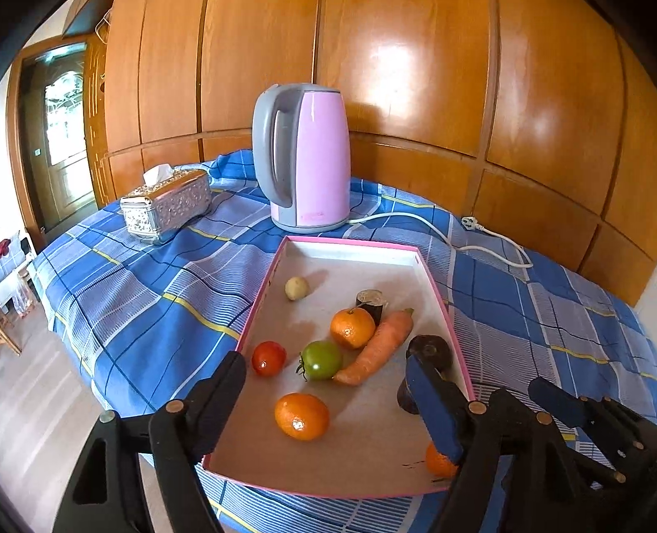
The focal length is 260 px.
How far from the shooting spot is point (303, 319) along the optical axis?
0.259m

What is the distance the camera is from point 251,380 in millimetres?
192

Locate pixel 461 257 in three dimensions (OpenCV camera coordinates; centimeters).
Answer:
(21.1, -1.7, 36.8)

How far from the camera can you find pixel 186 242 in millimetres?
391

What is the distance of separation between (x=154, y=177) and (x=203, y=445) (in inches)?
19.48

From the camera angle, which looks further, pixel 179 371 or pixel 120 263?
pixel 120 263

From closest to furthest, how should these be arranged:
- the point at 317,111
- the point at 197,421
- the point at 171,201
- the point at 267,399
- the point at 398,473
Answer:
1. the point at 197,421
2. the point at 398,473
3. the point at 267,399
4. the point at 317,111
5. the point at 171,201

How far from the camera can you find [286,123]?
0.323m

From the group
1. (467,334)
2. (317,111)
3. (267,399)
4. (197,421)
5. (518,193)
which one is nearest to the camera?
(197,421)

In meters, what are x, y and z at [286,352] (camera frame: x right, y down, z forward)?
(-0.038, 0.079, 0.222)

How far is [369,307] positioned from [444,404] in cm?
17.4

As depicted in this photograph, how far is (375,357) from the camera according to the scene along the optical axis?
0.200 metres

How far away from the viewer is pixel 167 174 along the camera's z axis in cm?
41.2

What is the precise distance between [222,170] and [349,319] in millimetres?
637

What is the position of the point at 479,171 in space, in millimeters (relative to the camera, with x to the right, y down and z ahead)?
(331, -215, 463)

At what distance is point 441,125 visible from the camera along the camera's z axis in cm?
44.4

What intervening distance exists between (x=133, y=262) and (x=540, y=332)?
0.647 meters

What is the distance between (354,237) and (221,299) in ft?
0.724

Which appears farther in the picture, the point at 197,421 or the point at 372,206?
the point at 372,206

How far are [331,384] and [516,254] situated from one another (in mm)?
465

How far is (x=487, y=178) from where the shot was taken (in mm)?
462

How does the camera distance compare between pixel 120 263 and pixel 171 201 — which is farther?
pixel 171 201

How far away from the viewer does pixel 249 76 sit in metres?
0.511
